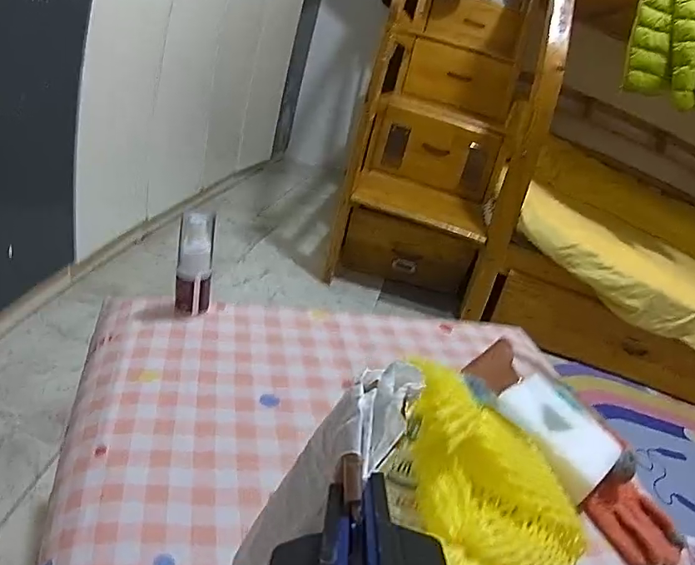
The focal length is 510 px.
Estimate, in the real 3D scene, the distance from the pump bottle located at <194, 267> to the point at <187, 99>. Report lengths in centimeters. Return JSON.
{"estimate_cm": 136}
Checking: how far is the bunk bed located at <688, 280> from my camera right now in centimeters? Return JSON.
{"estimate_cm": 147}
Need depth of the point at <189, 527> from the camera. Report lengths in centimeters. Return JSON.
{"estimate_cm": 26}
